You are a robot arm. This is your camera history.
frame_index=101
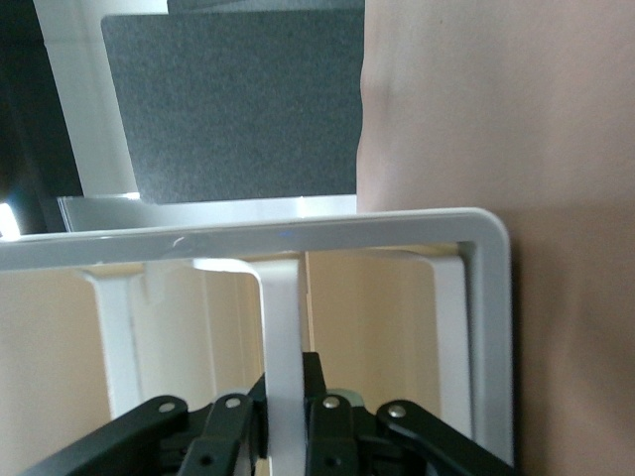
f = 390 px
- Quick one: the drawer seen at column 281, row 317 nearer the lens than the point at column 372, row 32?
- Yes.
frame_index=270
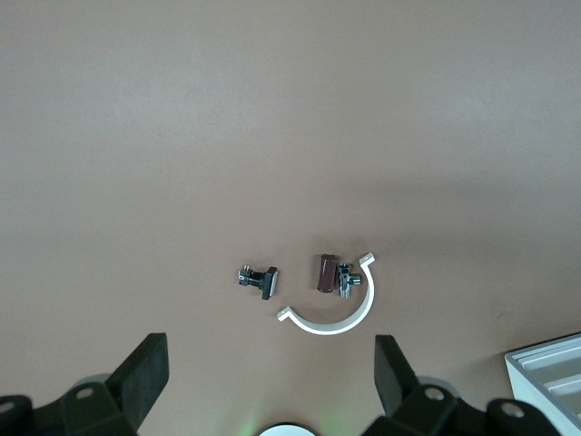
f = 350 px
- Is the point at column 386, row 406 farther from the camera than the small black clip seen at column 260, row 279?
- No.
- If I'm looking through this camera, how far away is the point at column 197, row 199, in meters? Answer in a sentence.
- The depth is 0.593 m.
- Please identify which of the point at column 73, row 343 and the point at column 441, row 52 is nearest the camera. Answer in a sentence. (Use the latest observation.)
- Pretty sure it's the point at column 441, row 52.
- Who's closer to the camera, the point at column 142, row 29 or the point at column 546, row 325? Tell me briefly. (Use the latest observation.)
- Looks like the point at column 142, row 29.
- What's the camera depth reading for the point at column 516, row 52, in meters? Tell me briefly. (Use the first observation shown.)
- Approximately 0.147 m.
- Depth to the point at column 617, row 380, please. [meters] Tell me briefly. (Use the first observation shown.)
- About 0.106 m.
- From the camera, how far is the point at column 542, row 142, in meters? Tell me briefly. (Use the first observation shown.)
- 0.134 m or so.
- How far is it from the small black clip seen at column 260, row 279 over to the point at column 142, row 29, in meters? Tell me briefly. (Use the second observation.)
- About 0.435 m.
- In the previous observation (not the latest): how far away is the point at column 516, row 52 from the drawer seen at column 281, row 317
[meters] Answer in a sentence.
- I'd say 0.134 m.
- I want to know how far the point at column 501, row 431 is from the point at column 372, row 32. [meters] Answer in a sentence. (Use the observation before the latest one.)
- The distance is about 0.391 m.
